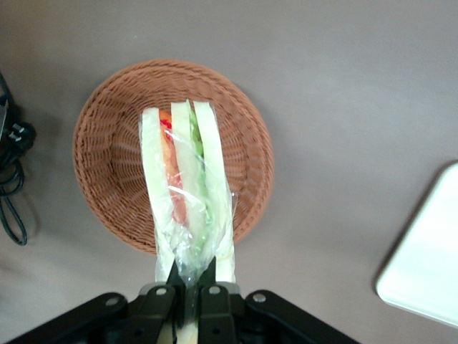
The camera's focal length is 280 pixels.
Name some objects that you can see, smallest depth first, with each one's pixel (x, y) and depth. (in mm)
- black power cable: [17, 137]; 429 mm
- brown wicker basket: [107, 159]; 439 mm

